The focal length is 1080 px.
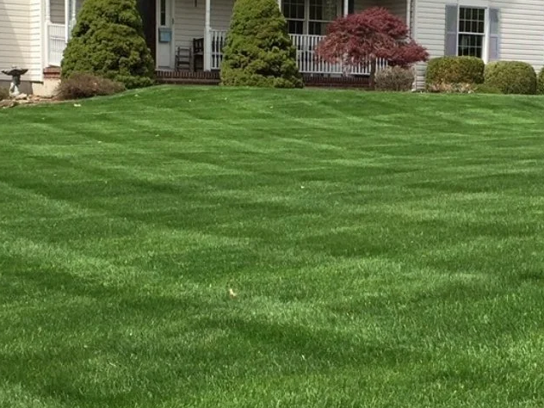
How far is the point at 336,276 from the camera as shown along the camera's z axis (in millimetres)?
6773

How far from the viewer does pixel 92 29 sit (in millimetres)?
21532

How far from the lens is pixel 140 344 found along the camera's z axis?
554cm

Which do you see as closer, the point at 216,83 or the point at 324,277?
the point at 324,277

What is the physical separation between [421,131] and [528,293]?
11.6 m

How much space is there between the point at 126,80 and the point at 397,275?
605 inches

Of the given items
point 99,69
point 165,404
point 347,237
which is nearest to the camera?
point 165,404

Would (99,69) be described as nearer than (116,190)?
No

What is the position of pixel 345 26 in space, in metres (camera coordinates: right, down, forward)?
(1.65, -3.99, 24.09)

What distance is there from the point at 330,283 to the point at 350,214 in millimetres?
2534

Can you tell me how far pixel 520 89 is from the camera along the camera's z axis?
25.7 metres

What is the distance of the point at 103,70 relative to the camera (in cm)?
2132

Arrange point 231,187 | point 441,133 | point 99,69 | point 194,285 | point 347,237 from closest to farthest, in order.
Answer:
point 194,285 → point 347,237 → point 231,187 → point 441,133 → point 99,69

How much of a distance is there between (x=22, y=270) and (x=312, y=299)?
2.31 meters

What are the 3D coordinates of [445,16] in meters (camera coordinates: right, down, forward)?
(4.48, -4.83, 27.50)

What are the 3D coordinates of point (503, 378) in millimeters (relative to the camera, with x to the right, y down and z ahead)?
(994, 746, 4665)

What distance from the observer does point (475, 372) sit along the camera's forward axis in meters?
4.78

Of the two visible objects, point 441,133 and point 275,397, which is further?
point 441,133

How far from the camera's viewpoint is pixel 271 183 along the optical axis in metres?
11.4

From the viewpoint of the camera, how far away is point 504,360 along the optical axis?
16.0ft

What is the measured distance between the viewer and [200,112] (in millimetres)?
18598

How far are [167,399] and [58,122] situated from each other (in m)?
13.3

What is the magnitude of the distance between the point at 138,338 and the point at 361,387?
143 cm
